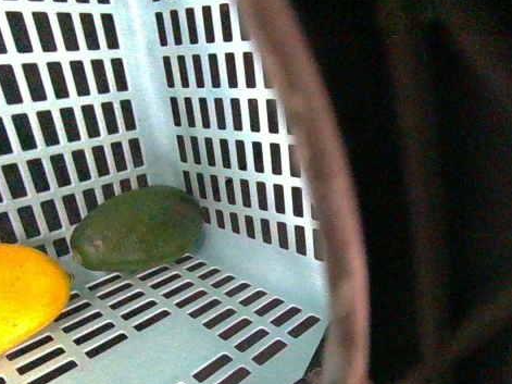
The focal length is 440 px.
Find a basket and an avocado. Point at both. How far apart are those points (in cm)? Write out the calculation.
Basket: pixel (115, 86), depth ≈ 29.4 cm
Avocado: pixel (147, 227), depth ≈ 29.2 cm
Gap across the image ≈ 9.9 cm
Depth gap = 29.4 - 29.2 = 0.2 cm
Distance = √(gap across the image² + depth gap²) = √(9.9² + 0.2²) = 9.9 cm
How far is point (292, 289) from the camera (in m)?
0.290
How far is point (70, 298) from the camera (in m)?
0.277
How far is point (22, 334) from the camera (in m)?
0.238
